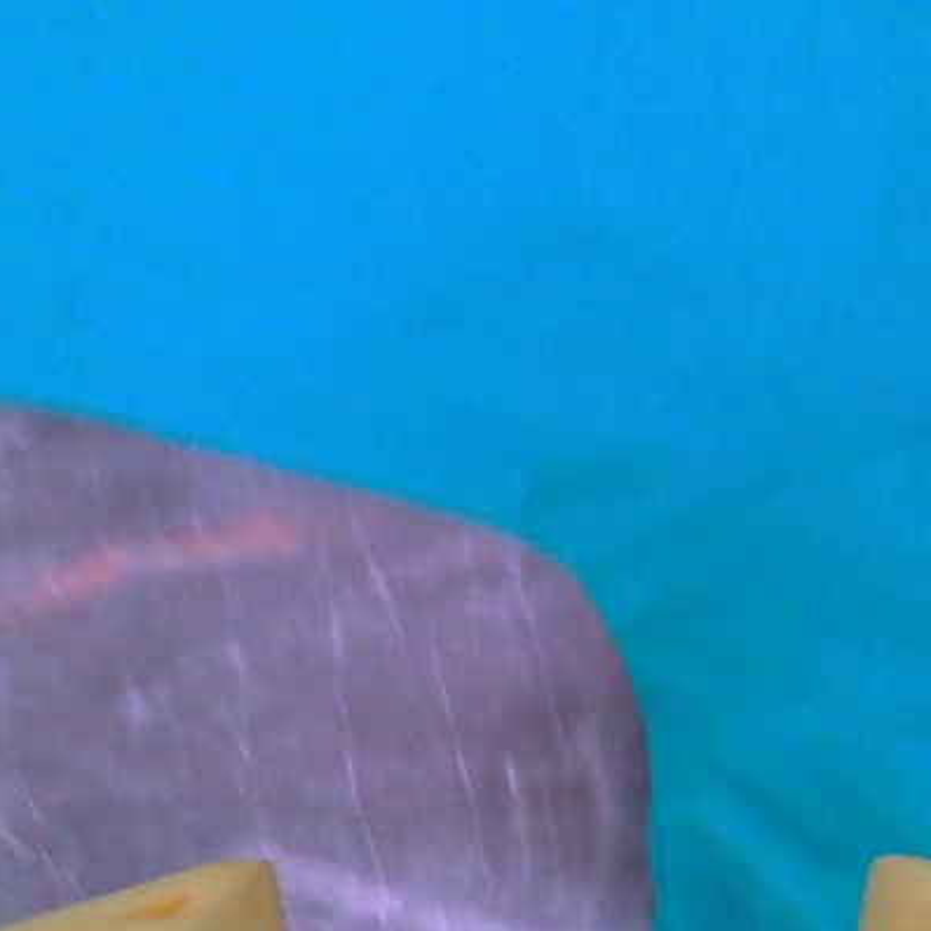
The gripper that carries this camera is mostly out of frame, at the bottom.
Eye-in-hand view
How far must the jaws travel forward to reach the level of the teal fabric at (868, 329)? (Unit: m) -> 0.06 metres
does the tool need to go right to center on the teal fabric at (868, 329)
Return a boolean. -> true
